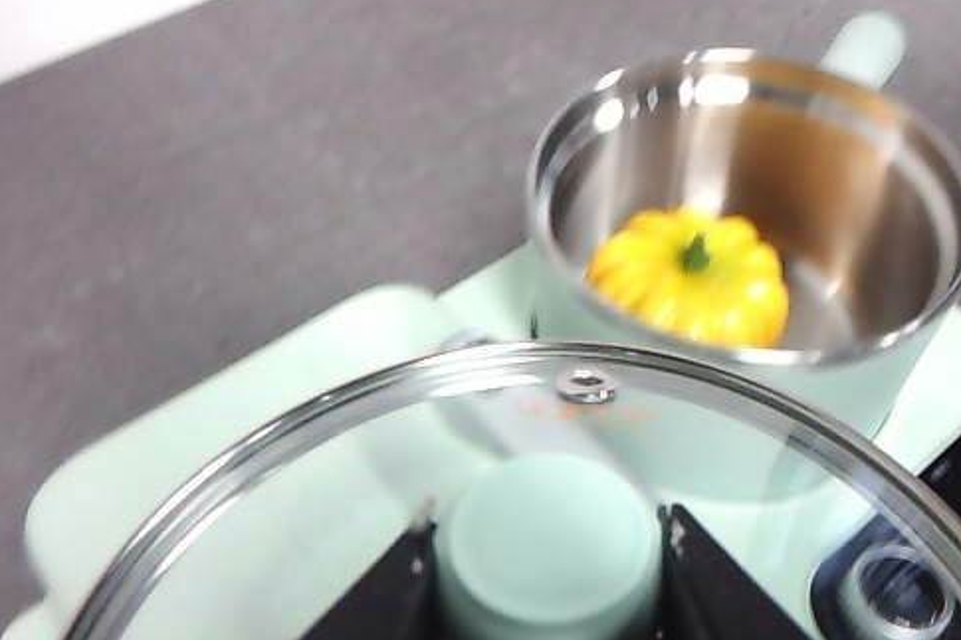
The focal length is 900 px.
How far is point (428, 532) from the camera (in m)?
0.11
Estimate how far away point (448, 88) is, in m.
0.59
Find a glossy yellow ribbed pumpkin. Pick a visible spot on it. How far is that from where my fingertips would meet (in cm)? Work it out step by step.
Where the fingertips would meet: at (556, 542), depth ≈ 12.3 cm
Glossy yellow ribbed pumpkin: at (696, 274), depth ≈ 34.0 cm
Forward = object depth - fingertip depth = 34.0 - 12.3 = 21.7 cm
Right of the fingertips ≈ 5.5 cm
Down from the fingertips ≈ -4.9 cm
Distance = √(forward² + right² + down²) = √(21.7² + 5.5² + (-4.9)²) = 22.9 cm
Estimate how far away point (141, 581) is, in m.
0.15
